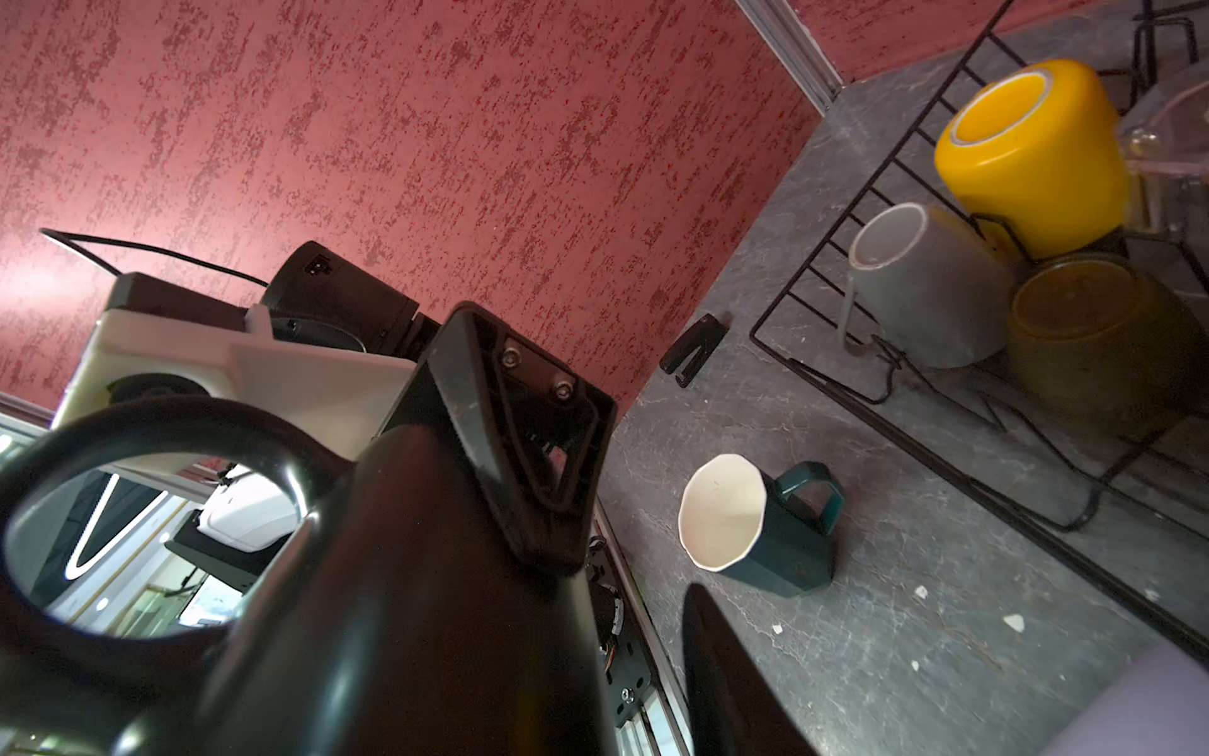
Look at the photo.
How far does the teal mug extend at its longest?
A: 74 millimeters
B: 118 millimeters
B
